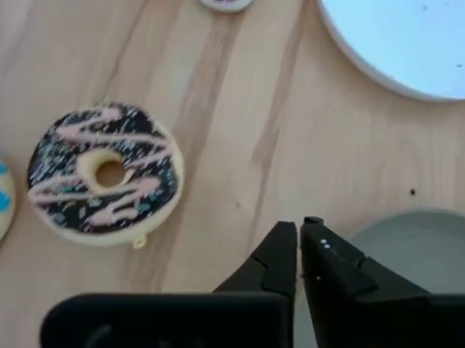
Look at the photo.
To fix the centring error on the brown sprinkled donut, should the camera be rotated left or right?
Left
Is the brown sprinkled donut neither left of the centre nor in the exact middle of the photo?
No
